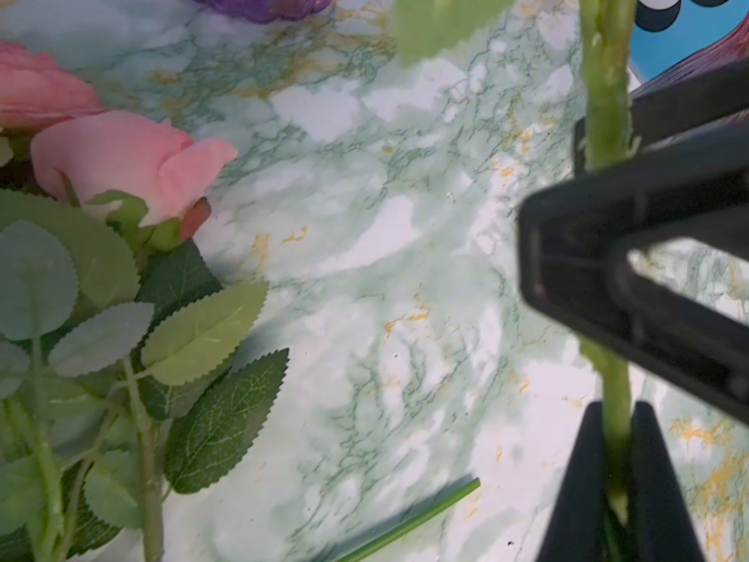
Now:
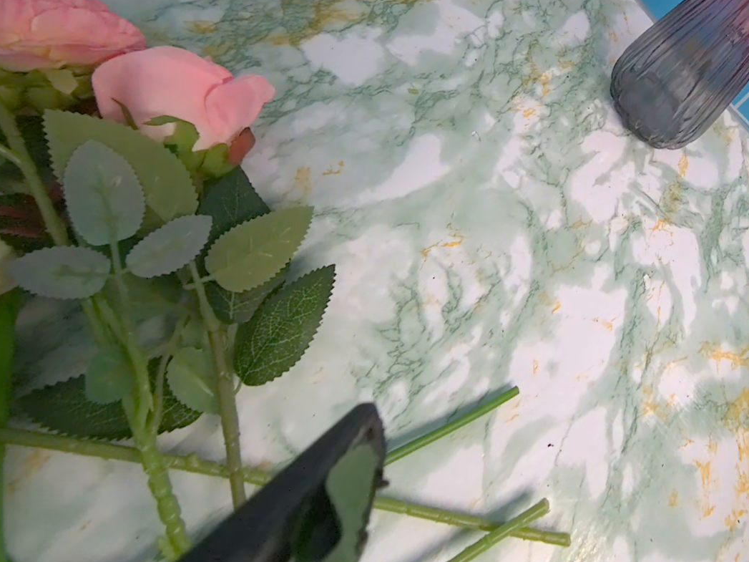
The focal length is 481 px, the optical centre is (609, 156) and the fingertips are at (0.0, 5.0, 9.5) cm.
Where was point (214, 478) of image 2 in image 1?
out of view
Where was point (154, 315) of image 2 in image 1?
[77, 414]
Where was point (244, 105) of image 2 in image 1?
[201, 172]
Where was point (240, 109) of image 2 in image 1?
[197, 177]
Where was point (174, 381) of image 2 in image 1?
[92, 493]
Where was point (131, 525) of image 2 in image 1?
out of view
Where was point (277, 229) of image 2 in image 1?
[228, 310]
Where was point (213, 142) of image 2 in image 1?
[163, 216]
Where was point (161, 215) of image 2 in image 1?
[95, 301]
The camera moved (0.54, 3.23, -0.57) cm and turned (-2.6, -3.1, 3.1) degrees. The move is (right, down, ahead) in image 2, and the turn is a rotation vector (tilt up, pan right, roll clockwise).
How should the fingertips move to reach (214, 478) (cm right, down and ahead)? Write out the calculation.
Same point in image 1: out of view, so can't triangulate
Estimated depth ≈ 21.0 cm
Right of the camera ≈ -17.3 cm
Down from the camera ≈ 13.2 cm
From the fingertips = (right, down, depth) - fingertips = (-17.3, 13.2, 21.0) - (0.0, 5.0, 9.5) = (-17.3, 8.2, 11.5) cm
Between the fingers? no
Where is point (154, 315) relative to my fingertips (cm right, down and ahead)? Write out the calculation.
Same point in image 1: (77, 414)
Lens distortion: small
With the camera's turn undone = (77, 414) rotated by (2.6, 3.1, -3.1) degrees = (155, 399)
Parallax in y = 399 - 315 = 84 px
Pixels from centre = 399 - 156 = 243 px
Depth = (focal length · move down - pixels from centre · move ahead) / parallax = (481 · 3.23 - 243 · (-0.57)) / 84 = (1553.63 - (-138.51)) / 84 = 1692.14 / 84 = 20.1 cm
Right of the camera ≈ -19.1 cm
Down from the camera ≈ 6.3 cm
From the fingertips = (right, down, depth) - fingertips = (-19.1, 6.3, 20.1) - (0.0, 5.0, 9.5) = (-19.1, 1.3, 10.6) cm
Between the fingers? no
